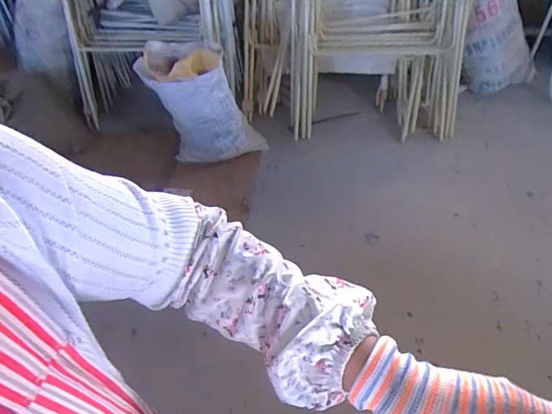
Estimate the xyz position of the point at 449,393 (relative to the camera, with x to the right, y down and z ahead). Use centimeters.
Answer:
(10.1, 10.8, 25.0)

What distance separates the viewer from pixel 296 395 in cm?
31.5

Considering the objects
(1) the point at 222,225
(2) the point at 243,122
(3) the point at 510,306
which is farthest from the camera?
(2) the point at 243,122

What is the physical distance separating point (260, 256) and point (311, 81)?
1.927 metres

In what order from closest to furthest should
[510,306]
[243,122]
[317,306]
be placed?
[317,306], [510,306], [243,122]

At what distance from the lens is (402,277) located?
175.7 centimetres

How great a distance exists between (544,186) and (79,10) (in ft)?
7.739

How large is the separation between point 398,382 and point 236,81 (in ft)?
7.657

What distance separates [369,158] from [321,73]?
0.576 meters

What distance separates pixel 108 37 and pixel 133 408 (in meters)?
2.310

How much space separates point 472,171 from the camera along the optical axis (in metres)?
1.879

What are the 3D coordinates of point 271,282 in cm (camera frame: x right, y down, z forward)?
(-0.3, 5.5, 31.8)

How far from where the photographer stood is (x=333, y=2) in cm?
219.9

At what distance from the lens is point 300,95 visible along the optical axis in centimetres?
224.2

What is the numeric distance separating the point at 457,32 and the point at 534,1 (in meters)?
0.673

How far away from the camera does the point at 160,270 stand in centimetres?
30.9

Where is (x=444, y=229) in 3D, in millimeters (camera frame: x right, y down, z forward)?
(701, 94, 1796)

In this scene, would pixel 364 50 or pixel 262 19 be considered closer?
pixel 364 50

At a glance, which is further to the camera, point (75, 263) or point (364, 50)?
point (364, 50)

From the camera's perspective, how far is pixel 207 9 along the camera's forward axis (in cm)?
214.8

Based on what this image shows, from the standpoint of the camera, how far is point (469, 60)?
7.287ft

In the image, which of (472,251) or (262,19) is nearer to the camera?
(472,251)

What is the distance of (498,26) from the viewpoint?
213.3cm
